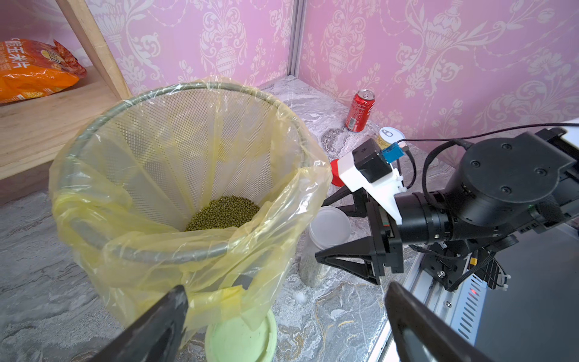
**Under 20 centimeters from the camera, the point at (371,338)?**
no

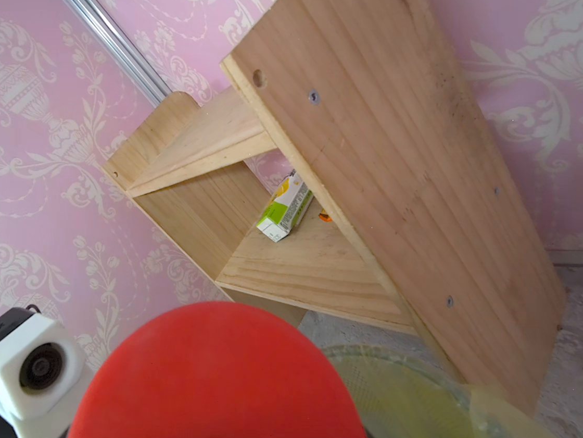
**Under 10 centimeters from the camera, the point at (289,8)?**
no

